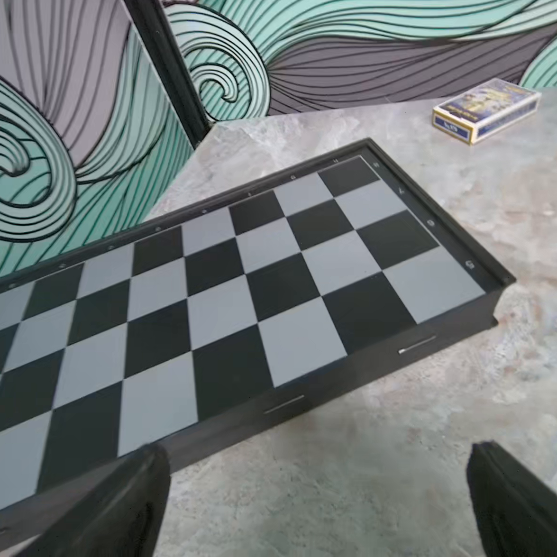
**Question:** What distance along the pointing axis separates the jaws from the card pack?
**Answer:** 302mm.

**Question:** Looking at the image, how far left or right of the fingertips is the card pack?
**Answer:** Right 175mm.

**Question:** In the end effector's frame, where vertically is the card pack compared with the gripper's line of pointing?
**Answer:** Up 82mm.

